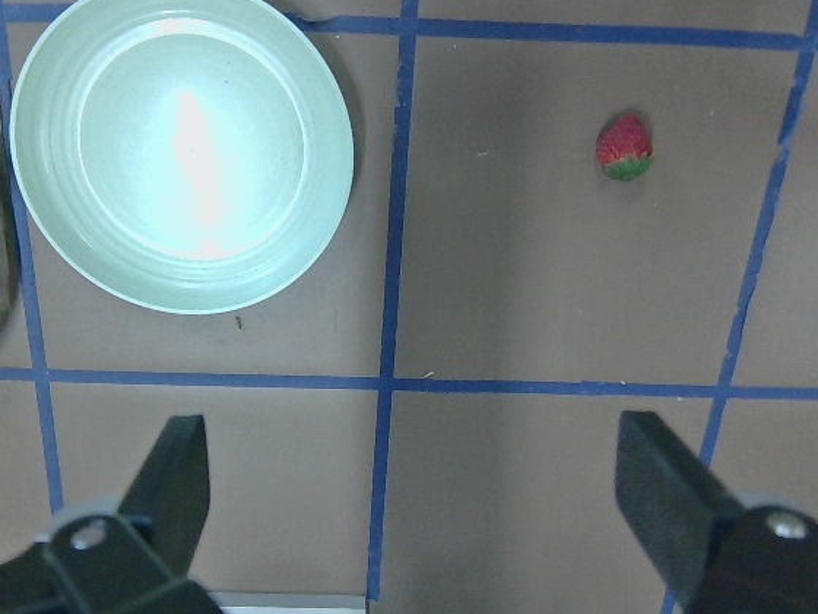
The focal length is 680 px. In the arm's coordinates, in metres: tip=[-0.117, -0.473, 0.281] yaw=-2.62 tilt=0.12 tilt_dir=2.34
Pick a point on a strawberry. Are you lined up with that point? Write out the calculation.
Strawberry: pixel (624, 146)
Where the gripper would land: (376, 178)
Offset right in the image ≈ 0.144 m
Offset up in the image ≈ 0.021 m
Image right, in the arm's axes = (cos(yaw), sin(yaw)) = (cos(-2.62), sin(-2.62)) = (-0.867, -0.498)
Image up, in the arm's axes = (-sin(yaw), cos(yaw)) = (0.498, -0.867)
Move = offset right * image right + offset up * image up = 0.144 * (-0.867, -0.498) + 0.021 * (0.498, -0.867) = (-0.114, -0.090) m
Goal = tip + move = (-0.117, -0.473) + (-0.114, -0.090) = (-0.231, -0.563) m
Distance to move = sqrt((-0.114)^2 + (-0.090)^2) = 0.145 m
Lined up (within 0.02 m)? 0.145 >= 0.02, so no
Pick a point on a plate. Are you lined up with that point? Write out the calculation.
Plate: pixel (183, 145)
Where the gripper would land: (376, 178)
Offset right in the image ≈ -0.116 m
Offset up in the image ≈ 0.024 m
Image right, in the arm's axes = (cos(yaw), sin(yaw)) = (cos(-2.62), sin(-2.62)) = (-0.867, -0.498)
Image up, in the arm's axes = (-sin(yaw), cos(yaw)) = (0.498, -0.867)
Move = offset right * image right + offset up * image up = -0.116 * (-0.867, -0.498) + 0.024 * (0.498, -0.867) = (0.113, 0.037) m
Goal = tip + move = (-0.117, -0.473) + (0.113, 0.037) = (-0.004, -0.436) m
Distance to move = sqrt(0.113^2 + 0.037^2) = 0.119 m
Lined up (within 0.02 m)? 0.119 >= 0.02, so no
